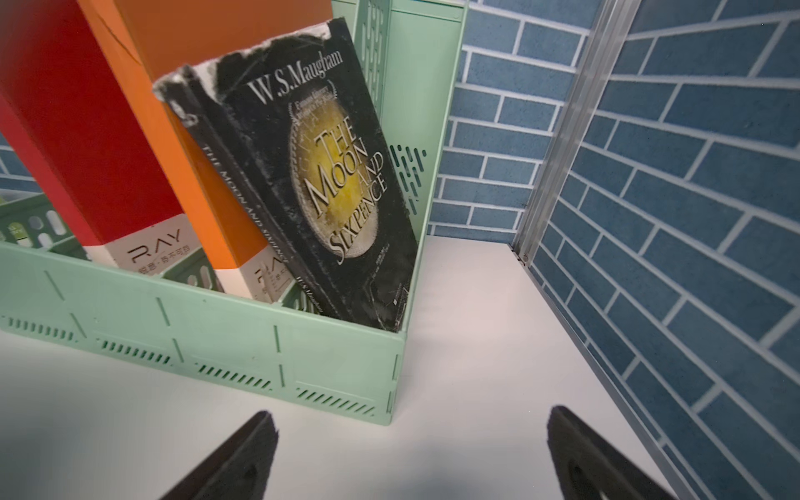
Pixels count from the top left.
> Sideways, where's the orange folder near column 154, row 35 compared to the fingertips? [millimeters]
Best guess: 118 millimeters to the left.
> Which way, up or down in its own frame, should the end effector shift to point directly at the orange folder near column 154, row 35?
It's up in the gripper's frame.
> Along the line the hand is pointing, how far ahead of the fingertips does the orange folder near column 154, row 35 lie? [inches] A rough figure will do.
Looks like 4 inches.
